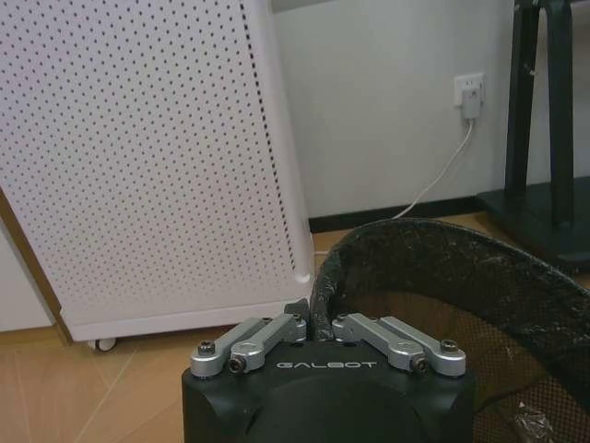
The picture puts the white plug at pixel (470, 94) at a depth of 103cm.
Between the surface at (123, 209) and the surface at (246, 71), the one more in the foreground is the surface at (246, 71).
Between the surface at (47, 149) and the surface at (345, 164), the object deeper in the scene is the surface at (345, 164).
